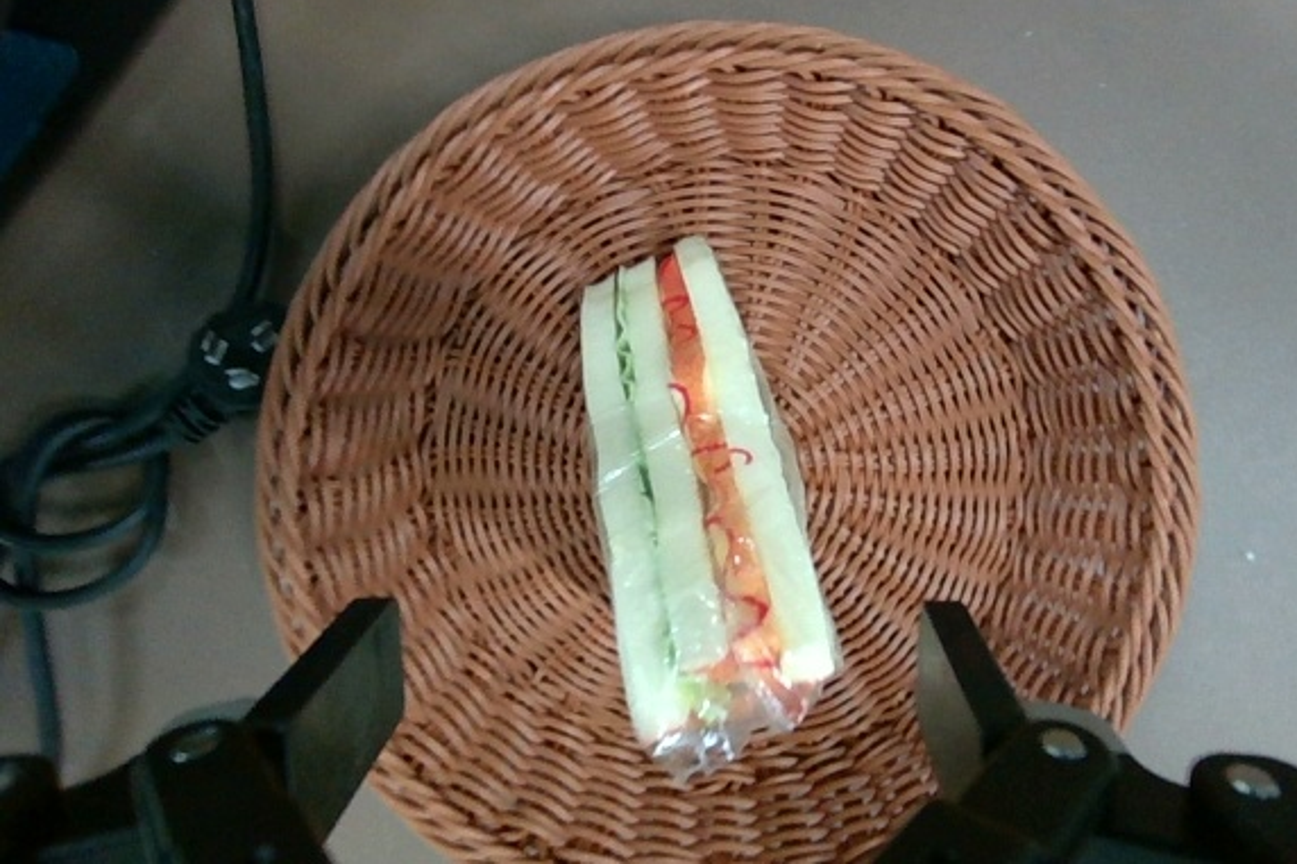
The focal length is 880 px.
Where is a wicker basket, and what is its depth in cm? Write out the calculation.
Pixel: (1023, 275)
Endpoints: (259, 443), (1196, 443)
Size in the image = 1196 - 259 = 937 px
Actual size: about 29.0 cm
Depth = focal length * actual size / size in the image = 880 * 29.0 / 937 = 27.2 cm
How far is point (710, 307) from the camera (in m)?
0.268
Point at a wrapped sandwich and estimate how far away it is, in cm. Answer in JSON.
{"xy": [692, 511], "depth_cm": 22.6}
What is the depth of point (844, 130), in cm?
28.7
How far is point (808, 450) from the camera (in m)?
0.307
